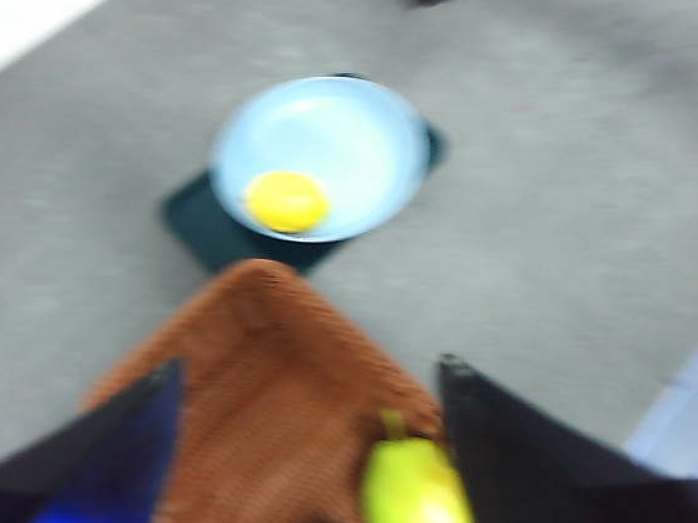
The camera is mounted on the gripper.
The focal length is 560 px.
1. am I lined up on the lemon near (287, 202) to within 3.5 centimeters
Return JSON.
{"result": false}
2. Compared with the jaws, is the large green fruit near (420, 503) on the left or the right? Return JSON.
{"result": "right"}
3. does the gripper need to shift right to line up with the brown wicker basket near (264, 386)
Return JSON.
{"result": false}
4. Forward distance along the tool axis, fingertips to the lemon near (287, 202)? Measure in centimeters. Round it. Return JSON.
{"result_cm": 37}
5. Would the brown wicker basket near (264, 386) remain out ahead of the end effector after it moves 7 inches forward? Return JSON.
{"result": true}
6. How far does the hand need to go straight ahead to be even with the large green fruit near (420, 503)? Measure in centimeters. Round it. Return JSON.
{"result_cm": 16}
